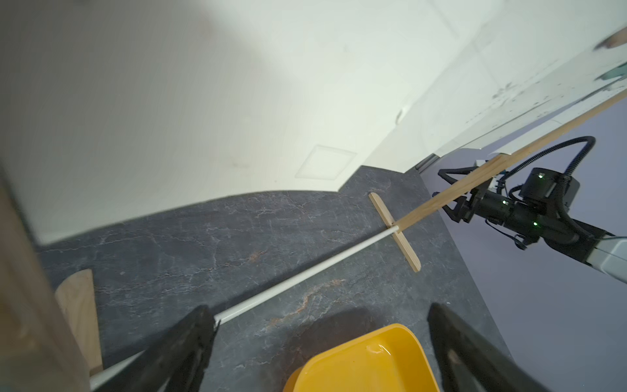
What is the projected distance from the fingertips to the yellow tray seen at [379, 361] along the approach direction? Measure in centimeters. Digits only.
15.6

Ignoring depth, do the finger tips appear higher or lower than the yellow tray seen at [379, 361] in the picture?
Higher.

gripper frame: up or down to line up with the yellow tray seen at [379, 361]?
down

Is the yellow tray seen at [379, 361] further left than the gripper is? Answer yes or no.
No.

